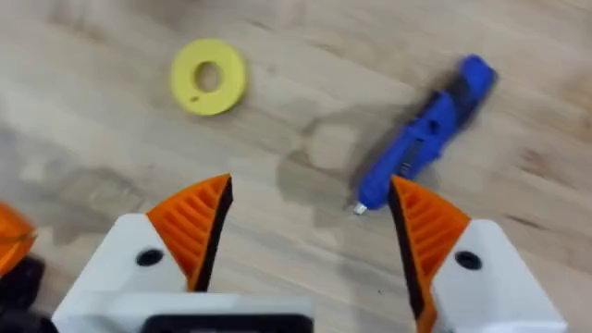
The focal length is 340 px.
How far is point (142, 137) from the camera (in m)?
0.430
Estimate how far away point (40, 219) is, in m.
0.445
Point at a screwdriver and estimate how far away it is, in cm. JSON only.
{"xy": [425, 129], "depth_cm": 37.0}
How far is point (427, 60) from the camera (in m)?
0.410
